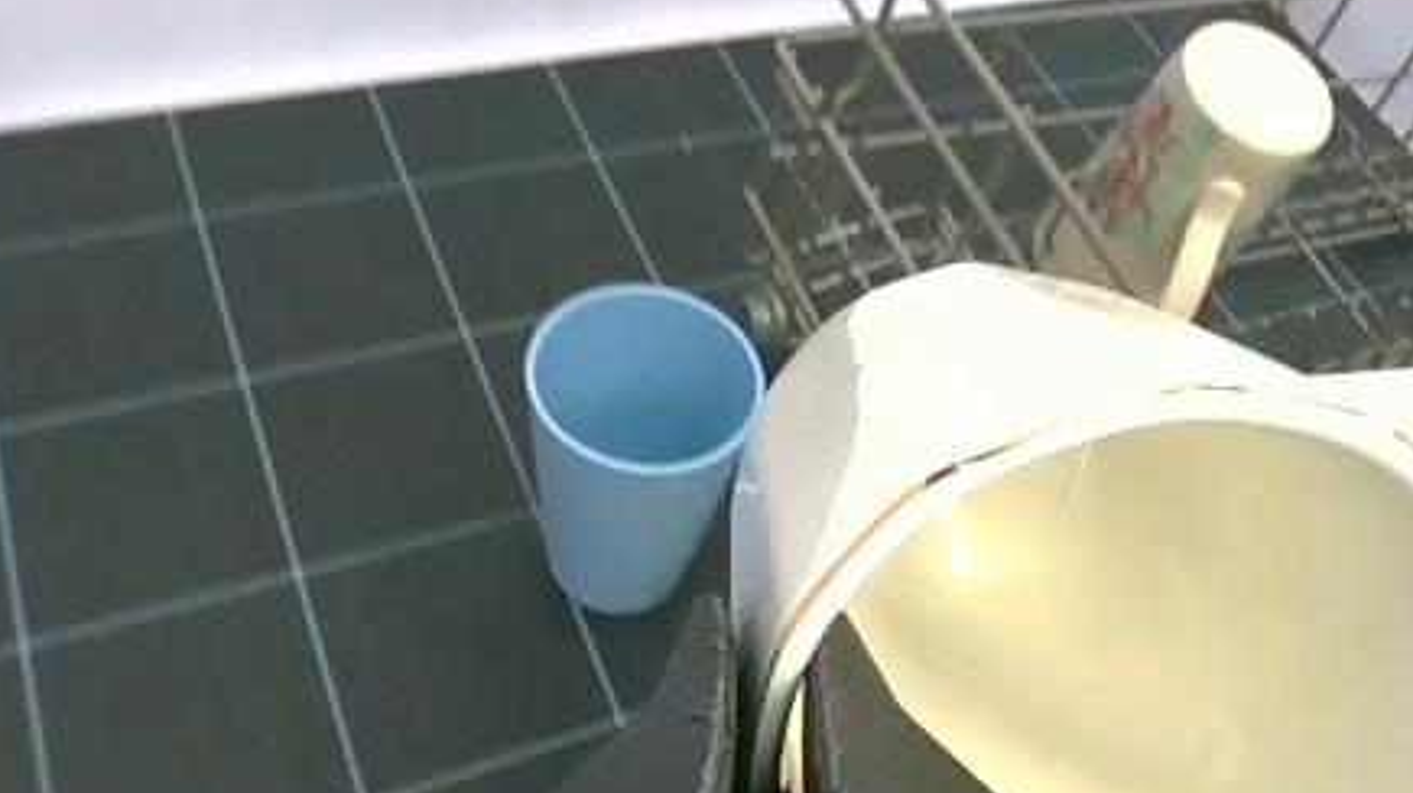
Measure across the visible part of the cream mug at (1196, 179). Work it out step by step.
True size ≈ 7.7 cm
Opposite edges: (1122, 121), (1255, 225)
Size in the image = sqrt((1255 - 1122)^2 + (225 - 121)^2) = 169 px
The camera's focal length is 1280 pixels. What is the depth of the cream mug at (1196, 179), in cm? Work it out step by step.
Depth = focal length * true size / size in the image = 1280 * 7.7 / 169 = 58.3 cm
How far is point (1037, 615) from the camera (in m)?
0.186
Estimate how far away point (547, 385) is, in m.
0.483
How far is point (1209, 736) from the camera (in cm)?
16.5
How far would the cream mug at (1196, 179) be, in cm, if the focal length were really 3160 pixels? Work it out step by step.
Depth = focal length * true size / size in the image = 3160 * 7.7 / 169 = 144.0 cm
